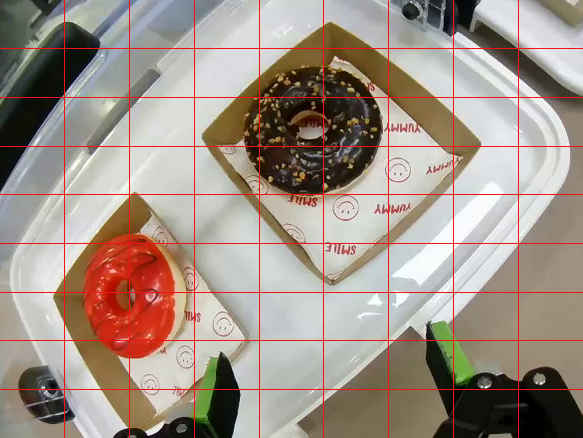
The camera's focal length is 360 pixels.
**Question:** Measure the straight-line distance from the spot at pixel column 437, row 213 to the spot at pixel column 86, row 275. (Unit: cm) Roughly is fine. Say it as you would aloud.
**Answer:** twenty-six centimetres

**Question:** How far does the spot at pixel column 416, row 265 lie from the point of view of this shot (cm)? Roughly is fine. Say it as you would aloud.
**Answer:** twenty-three centimetres

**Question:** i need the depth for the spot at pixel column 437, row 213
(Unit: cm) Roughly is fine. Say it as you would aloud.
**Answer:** twenty-three centimetres

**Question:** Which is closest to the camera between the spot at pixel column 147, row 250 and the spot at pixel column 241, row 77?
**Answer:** the spot at pixel column 147, row 250

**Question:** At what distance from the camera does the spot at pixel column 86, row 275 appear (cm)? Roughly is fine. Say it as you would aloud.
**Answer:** twenty-four centimetres

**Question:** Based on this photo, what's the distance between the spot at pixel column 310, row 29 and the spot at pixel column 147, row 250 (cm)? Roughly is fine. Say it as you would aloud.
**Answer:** twenty-two centimetres

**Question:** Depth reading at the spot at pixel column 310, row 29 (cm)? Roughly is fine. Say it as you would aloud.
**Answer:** twenty-eight centimetres

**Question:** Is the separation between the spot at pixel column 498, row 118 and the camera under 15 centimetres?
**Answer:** no

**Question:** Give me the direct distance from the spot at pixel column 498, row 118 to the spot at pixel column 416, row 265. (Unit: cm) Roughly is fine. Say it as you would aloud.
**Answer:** thirteen centimetres

